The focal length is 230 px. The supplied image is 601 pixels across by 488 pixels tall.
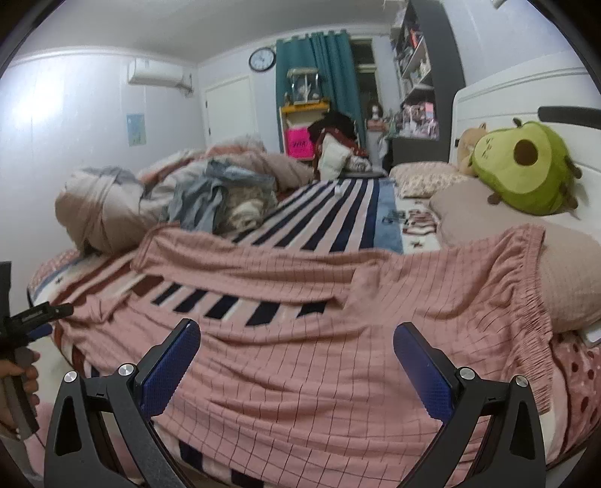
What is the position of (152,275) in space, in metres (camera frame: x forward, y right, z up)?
(0.450, -0.325, -0.044)

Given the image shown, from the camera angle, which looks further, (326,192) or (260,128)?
(260,128)

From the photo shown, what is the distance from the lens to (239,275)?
41.1 cm

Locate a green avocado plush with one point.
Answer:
(526,169)

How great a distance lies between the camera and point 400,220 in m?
0.611

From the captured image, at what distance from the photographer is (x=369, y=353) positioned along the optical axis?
0.716ft

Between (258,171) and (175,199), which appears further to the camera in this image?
(258,171)

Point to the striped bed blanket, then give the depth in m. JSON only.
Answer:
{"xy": [323, 210], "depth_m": 0.785}

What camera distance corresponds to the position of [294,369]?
220mm

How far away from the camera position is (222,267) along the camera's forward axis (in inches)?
16.94

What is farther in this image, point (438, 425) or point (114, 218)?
point (114, 218)

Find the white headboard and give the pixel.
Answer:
[526,98]

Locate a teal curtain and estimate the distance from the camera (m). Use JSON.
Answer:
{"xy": [338, 72], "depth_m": 2.185}

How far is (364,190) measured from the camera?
1025mm

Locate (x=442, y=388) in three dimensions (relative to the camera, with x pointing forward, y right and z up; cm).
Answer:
(5.9, 5.1, -4.6)

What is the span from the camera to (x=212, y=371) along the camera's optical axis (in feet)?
0.715

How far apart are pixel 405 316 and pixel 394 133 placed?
163.2cm

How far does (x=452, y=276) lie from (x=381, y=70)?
3.170 m

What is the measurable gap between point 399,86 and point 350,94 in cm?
64.6

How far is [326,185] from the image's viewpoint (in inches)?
46.98

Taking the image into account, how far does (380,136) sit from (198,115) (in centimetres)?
276.7
